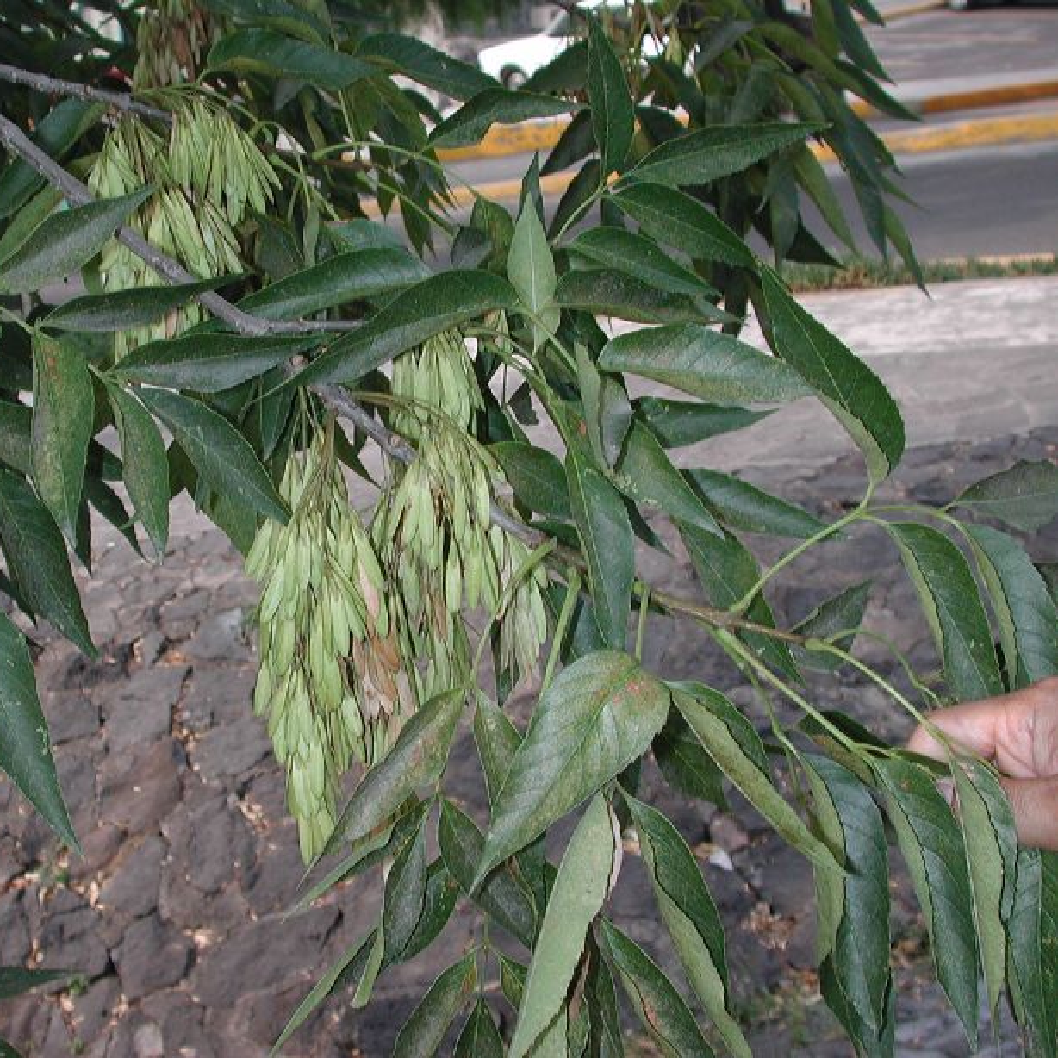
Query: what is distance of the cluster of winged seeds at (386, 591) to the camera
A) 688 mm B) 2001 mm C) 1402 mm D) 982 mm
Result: A
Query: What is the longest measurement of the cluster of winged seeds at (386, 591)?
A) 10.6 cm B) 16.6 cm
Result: B
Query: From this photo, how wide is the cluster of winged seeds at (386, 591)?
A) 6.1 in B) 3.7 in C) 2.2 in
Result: B
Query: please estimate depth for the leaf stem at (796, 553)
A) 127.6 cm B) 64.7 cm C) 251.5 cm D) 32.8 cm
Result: B
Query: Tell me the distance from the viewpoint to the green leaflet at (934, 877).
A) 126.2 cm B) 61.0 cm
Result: B
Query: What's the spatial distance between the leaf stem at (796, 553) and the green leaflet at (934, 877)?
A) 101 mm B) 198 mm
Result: A
